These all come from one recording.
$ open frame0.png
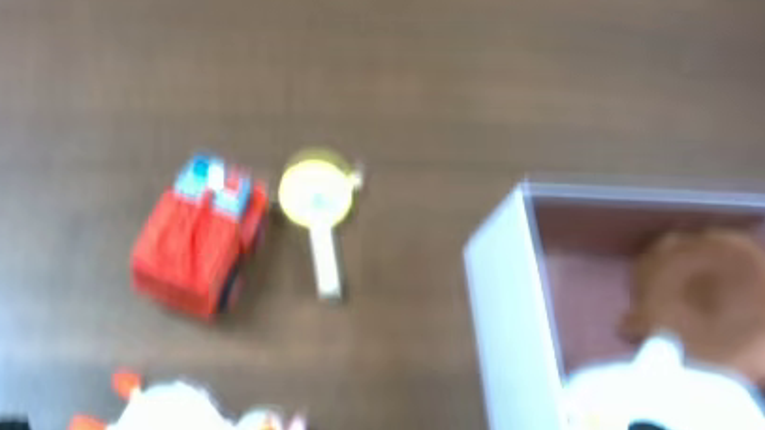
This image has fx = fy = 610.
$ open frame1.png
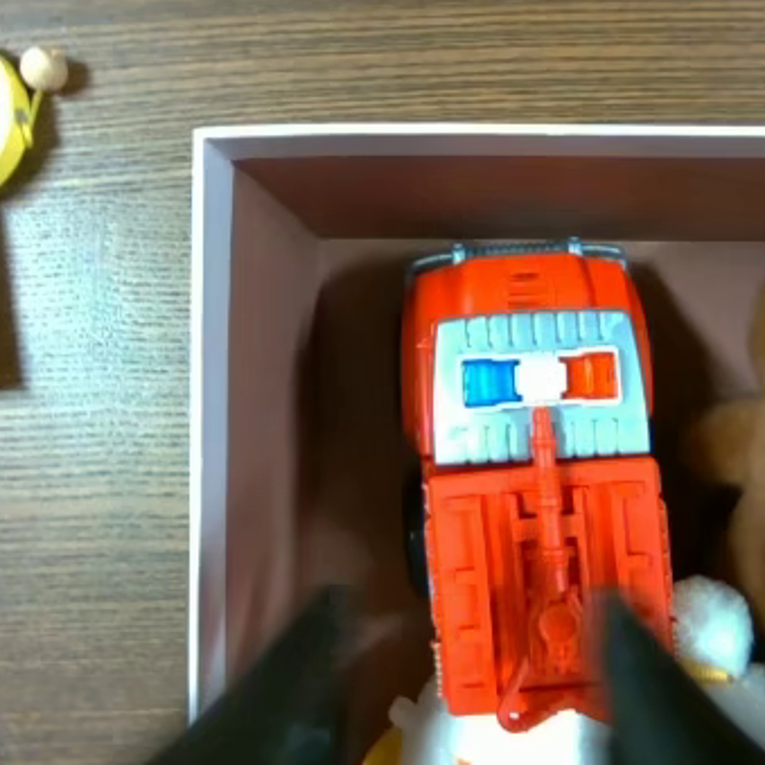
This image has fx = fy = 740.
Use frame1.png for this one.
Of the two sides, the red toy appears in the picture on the right.
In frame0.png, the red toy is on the left.
